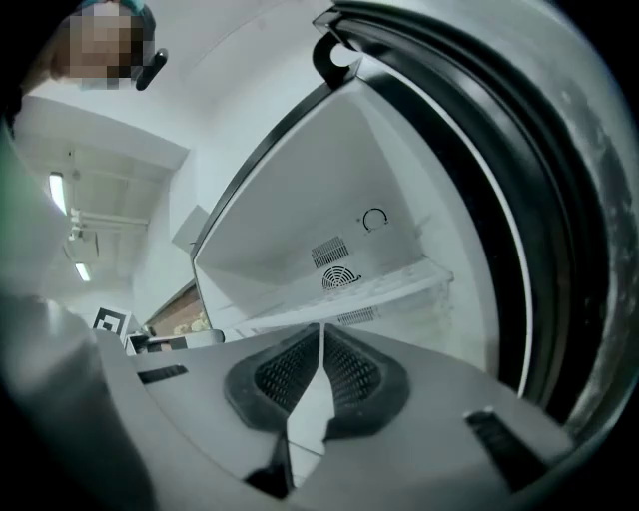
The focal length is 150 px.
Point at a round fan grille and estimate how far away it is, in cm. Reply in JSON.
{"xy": [337, 275], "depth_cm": 31.1}
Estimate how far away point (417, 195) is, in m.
0.094
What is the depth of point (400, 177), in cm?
11.0
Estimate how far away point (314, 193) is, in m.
0.185
